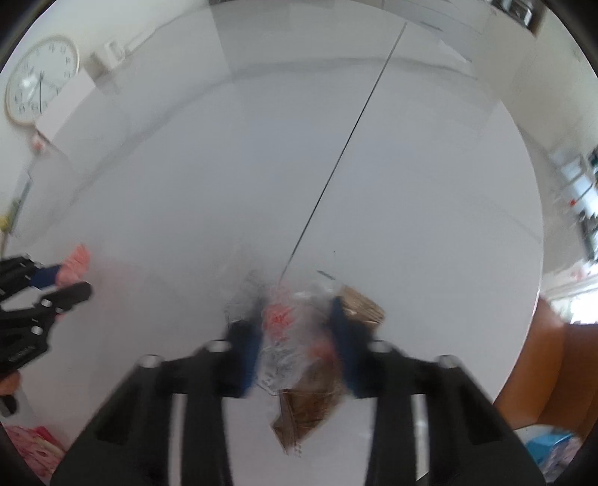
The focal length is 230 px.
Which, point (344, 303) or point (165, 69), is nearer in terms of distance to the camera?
point (344, 303)

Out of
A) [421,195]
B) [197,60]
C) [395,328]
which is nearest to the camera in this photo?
[395,328]

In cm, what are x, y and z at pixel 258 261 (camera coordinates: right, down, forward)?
(-2.1, 0.8, 11.8)

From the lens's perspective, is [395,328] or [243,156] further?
[243,156]

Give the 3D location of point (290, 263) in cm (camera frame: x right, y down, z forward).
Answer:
(-0.4, 0.8, 11.7)

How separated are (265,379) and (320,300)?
4.9 cm

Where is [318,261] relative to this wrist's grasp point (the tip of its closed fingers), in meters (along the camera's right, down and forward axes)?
(0.009, -0.029, -0.013)

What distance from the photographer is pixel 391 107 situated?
0.15 metres

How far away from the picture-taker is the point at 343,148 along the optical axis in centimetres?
13.7

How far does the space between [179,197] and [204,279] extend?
59mm

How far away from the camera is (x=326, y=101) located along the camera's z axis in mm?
152

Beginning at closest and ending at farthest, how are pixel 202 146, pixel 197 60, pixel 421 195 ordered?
pixel 421 195 → pixel 202 146 → pixel 197 60

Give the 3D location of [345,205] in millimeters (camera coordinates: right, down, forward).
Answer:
(26, -23, 125)

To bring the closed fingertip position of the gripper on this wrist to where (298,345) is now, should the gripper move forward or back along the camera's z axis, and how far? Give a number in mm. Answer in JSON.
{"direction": "back", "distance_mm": 25}

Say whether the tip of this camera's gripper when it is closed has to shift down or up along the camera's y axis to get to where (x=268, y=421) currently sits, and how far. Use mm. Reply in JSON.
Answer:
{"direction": "down", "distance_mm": 53}

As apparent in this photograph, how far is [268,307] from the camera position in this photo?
112 mm

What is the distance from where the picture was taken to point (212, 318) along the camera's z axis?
111mm

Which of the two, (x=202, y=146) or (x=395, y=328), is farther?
(x=202, y=146)

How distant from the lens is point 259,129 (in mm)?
147

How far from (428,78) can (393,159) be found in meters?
0.14

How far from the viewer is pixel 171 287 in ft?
0.38

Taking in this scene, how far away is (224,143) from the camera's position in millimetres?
145

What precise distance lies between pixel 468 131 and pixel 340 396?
21.7 centimetres

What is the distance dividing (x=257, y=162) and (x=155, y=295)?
10.3cm

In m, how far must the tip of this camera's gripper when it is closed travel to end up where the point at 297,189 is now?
0.07

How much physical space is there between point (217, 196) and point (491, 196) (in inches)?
7.48

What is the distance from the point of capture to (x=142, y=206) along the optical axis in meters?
0.14
